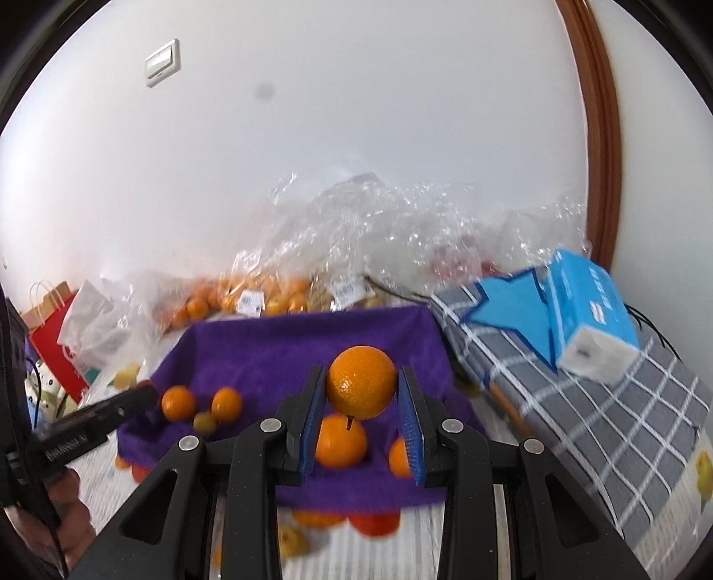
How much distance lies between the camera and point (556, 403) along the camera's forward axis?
0.523ft

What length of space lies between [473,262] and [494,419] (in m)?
0.224

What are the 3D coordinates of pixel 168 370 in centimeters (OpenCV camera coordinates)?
(-24.0, 8.3, 27.2)

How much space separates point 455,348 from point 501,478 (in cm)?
21.0

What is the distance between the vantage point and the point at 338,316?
323 mm

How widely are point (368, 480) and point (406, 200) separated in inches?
13.98

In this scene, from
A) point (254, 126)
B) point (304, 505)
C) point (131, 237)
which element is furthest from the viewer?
point (131, 237)

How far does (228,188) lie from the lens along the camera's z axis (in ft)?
1.349

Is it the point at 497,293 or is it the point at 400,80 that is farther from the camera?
the point at 400,80

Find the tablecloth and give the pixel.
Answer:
(370,549)

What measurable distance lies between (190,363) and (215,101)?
1.402ft

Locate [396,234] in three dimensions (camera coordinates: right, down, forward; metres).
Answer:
(0.053, -0.104, 0.406)

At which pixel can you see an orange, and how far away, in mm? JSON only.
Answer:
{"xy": [362, 387], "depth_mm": 104}

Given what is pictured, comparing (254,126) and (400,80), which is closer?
(400,80)

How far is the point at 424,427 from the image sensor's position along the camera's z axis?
0.079 m

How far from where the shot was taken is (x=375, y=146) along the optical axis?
37.7cm

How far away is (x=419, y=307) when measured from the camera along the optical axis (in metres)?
0.306

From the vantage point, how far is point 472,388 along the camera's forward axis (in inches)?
9.55

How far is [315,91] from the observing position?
0.330m
